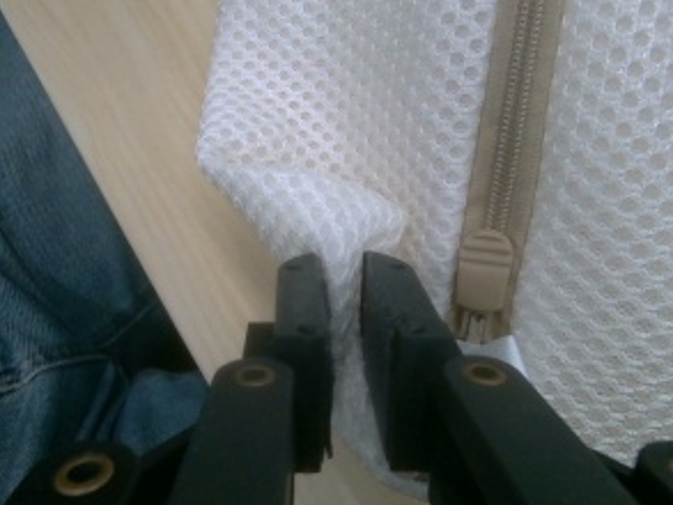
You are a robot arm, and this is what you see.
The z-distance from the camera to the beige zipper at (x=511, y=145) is 5 inches.
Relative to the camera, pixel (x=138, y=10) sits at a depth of 7 inches.
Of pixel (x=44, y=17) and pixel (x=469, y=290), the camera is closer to pixel (x=469, y=290).
